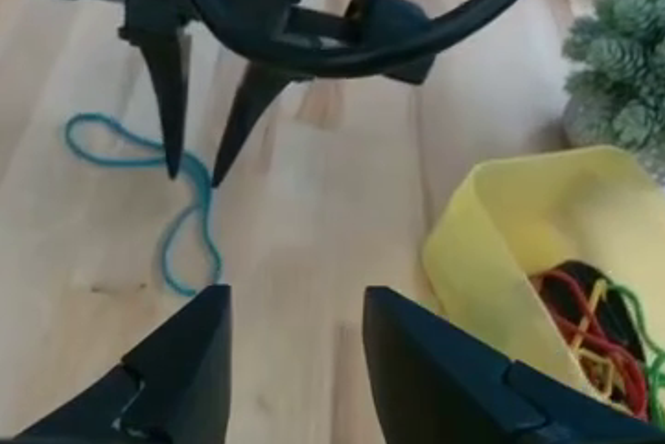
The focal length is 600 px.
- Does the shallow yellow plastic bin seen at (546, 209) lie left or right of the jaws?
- right
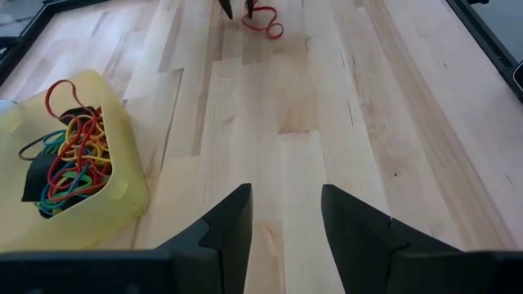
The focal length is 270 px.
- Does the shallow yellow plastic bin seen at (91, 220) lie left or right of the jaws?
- left
